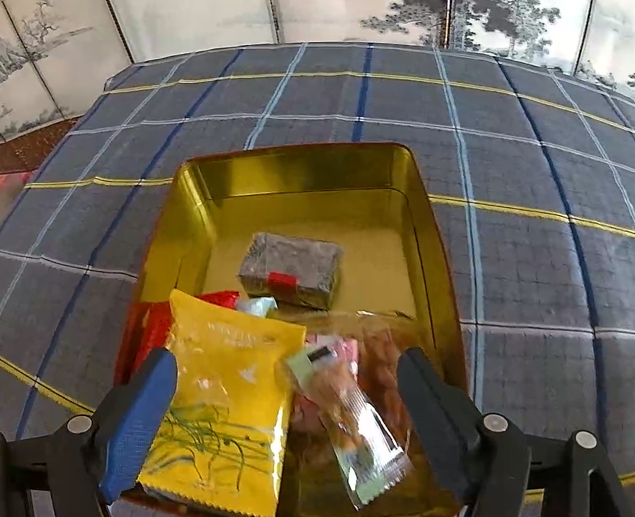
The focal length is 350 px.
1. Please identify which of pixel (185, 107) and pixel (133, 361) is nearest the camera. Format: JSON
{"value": "pixel (133, 361)"}
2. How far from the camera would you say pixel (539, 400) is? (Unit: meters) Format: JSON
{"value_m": 0.175}
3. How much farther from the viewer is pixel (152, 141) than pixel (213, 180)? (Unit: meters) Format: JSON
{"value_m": 0.095}
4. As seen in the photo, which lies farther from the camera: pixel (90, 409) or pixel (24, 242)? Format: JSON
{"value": "pixel (24, 242)"}
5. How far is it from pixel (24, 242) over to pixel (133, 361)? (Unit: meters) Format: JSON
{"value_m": 0.263}
